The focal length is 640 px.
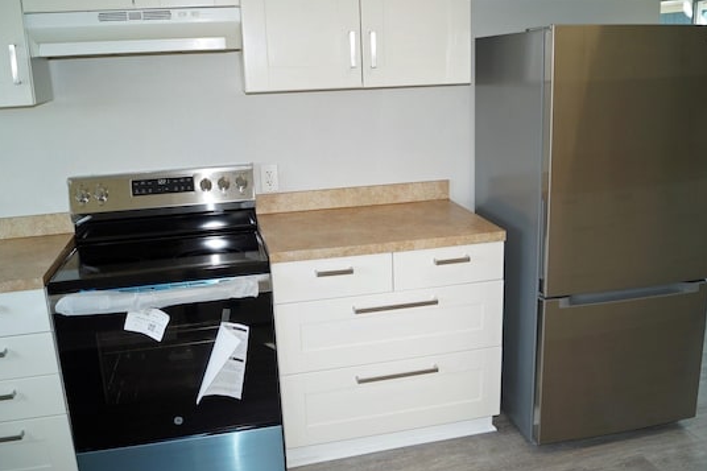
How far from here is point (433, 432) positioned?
2.64 m

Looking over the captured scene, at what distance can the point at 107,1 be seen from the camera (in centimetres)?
220

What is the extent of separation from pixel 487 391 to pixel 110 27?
1.96m

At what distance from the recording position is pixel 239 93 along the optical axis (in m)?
2.65

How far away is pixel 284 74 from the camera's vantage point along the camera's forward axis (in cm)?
237

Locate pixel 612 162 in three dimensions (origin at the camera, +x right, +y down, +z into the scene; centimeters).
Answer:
(92, -26, 225)

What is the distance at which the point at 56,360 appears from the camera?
2144mm

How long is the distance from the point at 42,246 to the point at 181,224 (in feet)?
1.67

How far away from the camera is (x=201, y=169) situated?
262 centimetres

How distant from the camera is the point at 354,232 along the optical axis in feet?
8.02

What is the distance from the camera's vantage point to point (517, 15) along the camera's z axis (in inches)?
111

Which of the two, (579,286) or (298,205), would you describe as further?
(298,205)

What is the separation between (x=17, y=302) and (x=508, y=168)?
71.1 inches

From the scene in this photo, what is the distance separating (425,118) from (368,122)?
26 centimetres

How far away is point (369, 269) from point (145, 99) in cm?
114

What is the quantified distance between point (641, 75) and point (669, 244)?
2.12ft

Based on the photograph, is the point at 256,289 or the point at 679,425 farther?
the point at 679,425

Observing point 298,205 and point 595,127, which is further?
point 298,205

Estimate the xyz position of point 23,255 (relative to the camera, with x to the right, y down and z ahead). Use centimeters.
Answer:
(-118, 7, 234)

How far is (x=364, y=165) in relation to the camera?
9.28 ft

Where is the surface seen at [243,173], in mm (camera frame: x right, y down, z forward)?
(-454, -256, 2661)
